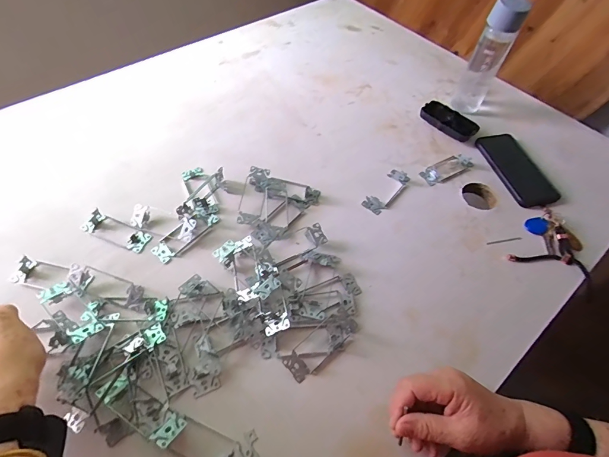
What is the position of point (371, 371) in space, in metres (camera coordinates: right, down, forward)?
(0.081, 0.173, 0.417)

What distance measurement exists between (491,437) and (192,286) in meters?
0.377

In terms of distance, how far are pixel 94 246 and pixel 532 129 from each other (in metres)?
0.811

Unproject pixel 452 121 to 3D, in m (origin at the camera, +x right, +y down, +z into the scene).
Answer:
(0.274, -0.198, 0.640)

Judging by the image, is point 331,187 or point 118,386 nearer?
point 118,386

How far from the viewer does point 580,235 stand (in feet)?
1.791

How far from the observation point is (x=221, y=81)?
741 mm

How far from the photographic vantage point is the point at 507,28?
54.7 centimetres

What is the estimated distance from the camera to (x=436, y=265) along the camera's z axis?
498mm

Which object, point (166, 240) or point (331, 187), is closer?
point (166, 240)

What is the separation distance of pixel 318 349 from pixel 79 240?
382mm

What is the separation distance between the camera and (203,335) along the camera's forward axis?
17.27 inches

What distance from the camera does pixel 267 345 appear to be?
17.15 inches

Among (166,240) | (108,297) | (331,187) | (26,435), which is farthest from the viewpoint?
(331,187)

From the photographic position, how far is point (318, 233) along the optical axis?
0.509m

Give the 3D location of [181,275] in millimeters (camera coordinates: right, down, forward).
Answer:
(-174, 67, 488)

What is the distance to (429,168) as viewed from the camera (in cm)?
60.0

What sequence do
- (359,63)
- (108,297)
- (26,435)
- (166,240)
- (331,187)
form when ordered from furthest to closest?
1. (359,63)
2. (331,187)
3. (166,240)
4. (108,297)
5. (26,435)

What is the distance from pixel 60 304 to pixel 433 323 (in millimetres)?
481

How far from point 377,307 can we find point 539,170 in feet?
1.301

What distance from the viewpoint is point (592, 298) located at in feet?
1.619

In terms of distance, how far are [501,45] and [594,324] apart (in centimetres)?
46.2

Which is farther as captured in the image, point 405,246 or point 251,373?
point 405,246
